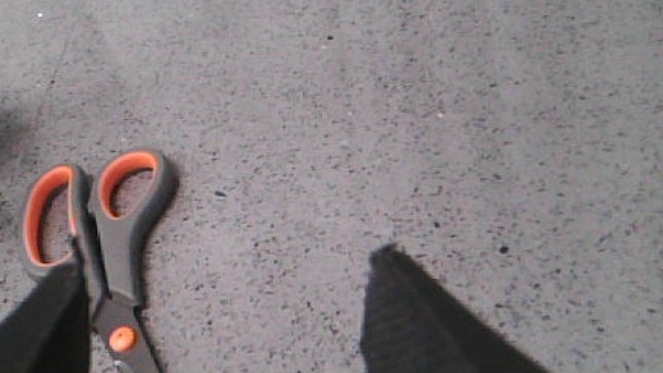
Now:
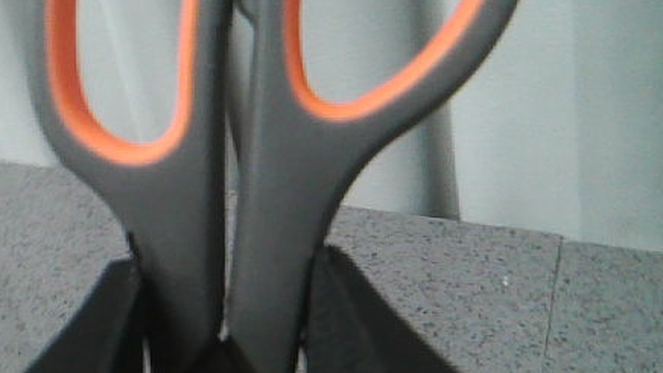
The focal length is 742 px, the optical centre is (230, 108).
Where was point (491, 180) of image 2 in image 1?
out of view
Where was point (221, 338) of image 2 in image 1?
moved
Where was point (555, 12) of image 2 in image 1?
out of view
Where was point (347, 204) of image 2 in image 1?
out of view
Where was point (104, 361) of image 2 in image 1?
on the gripper
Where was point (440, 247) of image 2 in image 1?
out of view
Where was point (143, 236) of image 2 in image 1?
moved
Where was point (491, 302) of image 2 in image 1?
out of view
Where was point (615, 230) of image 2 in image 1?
out of view
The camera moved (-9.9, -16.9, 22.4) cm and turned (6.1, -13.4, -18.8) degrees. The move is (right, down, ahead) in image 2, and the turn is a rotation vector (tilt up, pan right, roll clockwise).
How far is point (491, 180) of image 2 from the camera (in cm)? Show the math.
Same point in image 1: out of view, so can't triangulate
Depth by eye ≈ 45.9 cm
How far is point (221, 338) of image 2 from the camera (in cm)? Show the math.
Same point in image 1: it moved, so can't triangulate
Depth by eye ≈ 11.3 cm
